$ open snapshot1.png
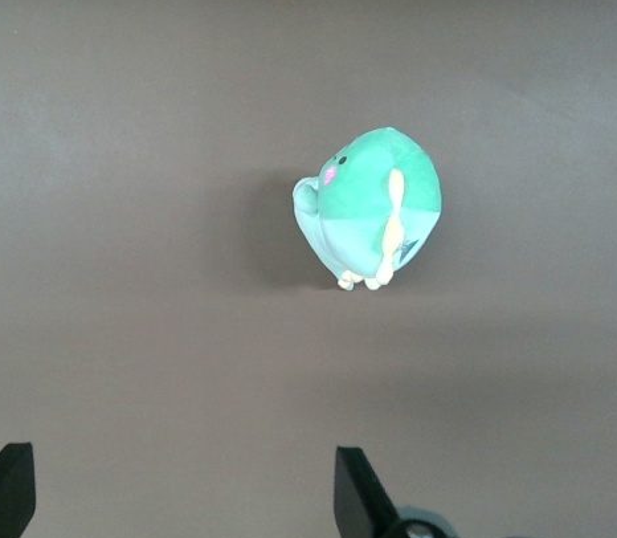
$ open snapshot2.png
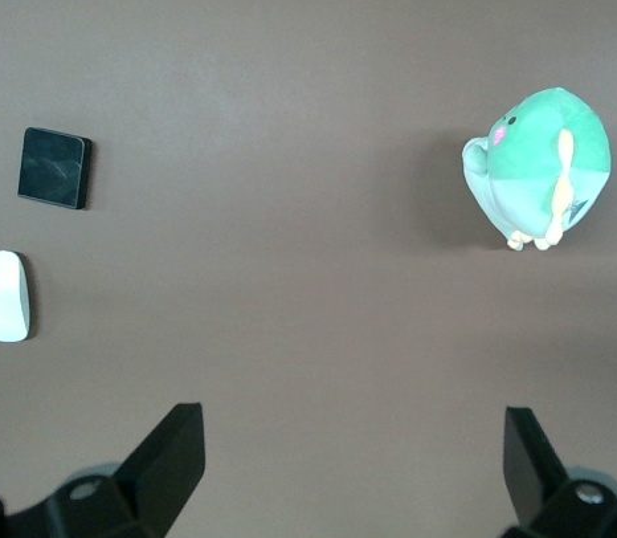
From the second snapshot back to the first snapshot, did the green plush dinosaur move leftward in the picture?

Yes.

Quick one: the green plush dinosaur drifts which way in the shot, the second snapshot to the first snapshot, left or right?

Left.

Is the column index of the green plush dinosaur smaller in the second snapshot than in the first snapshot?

No.

